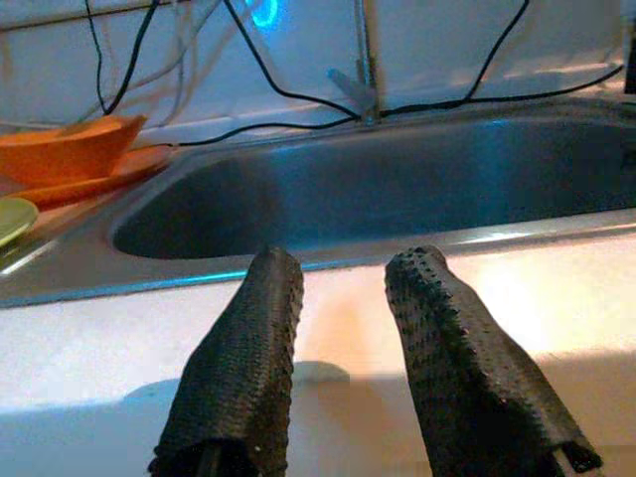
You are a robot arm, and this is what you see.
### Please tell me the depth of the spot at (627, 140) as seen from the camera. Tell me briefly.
Estimated at 372 millimetres.

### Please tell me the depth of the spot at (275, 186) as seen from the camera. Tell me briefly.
Estimated at 533 millimetres.

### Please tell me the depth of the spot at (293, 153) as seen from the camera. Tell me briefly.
Estimated at 525 millimetres.

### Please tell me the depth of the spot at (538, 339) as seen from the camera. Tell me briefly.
Estimated at 120 millimetres.

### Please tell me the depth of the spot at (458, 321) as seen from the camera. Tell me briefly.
Estimated at 68 millimetres.

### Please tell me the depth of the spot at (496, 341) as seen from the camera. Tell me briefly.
Estimated at 65 millimetres.

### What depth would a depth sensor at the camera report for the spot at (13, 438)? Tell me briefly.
Depth: 124 millimetres.

